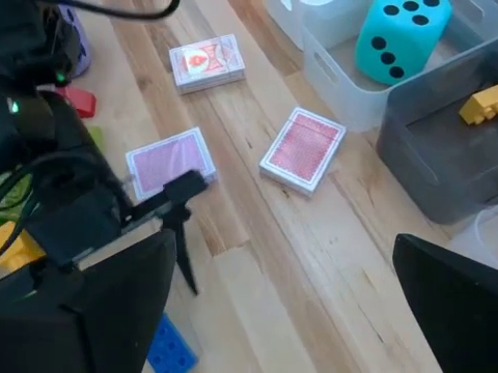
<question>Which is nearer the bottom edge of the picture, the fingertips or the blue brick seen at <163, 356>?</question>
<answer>The blue brick seen at <163, 356>.</answer>
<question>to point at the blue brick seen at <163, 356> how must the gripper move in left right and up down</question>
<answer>Left 9.3 cm and down 19.8 cm.</answer>
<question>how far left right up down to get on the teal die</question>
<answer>Right 14.9 cm and up 9.5 cm.</answer>
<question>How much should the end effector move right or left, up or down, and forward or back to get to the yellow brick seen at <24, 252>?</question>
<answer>Left 24.3 cm, down 12.5 cm and forward 19.7 cm.</answer>
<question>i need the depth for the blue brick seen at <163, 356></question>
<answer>About 30.7 cm.</answer>
